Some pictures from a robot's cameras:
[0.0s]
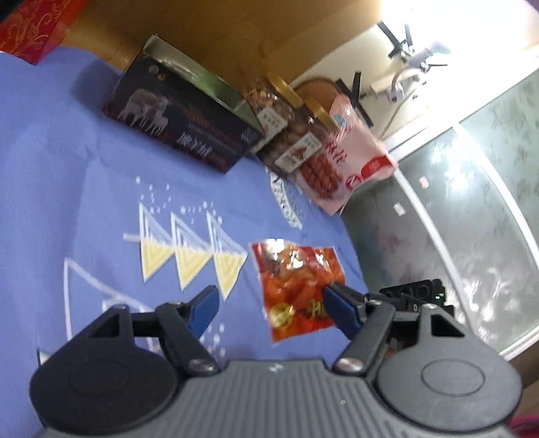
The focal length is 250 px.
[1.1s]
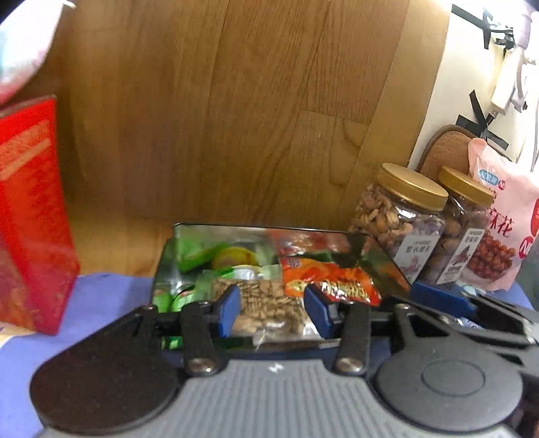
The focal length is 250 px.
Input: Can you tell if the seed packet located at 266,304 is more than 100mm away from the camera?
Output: yes
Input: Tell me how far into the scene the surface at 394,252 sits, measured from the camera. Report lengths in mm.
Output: ~254mm
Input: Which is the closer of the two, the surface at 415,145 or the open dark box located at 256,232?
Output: the open dark box located at 256,232
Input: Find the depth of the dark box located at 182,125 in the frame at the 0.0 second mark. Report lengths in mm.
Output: ~270mm
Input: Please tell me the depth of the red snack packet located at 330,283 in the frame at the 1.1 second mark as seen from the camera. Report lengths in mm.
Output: ~218mm
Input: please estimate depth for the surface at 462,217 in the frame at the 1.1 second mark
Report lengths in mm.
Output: ~258mm
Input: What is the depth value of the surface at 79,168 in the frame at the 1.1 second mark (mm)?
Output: ~207mm
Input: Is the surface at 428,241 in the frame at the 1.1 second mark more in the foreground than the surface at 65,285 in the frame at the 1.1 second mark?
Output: no
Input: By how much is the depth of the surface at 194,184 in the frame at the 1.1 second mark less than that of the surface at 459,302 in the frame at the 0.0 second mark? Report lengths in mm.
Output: 304mm
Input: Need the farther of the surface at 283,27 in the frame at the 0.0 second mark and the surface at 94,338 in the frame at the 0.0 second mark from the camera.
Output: the surface at 283,27 in the frame at the 0.0 second mark
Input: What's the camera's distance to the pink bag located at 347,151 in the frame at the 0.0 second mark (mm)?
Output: ~555mm
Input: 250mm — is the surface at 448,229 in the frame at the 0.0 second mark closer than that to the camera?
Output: no
